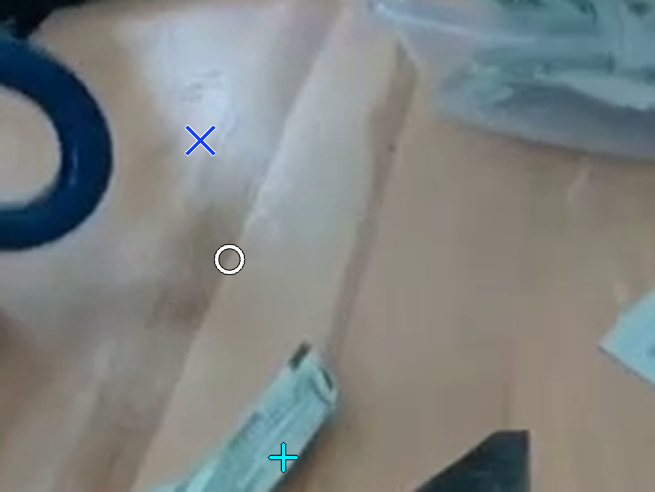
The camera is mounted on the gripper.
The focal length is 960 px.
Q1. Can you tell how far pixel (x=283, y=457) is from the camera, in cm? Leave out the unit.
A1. 22.0

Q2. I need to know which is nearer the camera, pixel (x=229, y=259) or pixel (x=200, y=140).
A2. pixel (x=229, y=259)

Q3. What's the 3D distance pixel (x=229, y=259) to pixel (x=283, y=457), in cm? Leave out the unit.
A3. 9.8

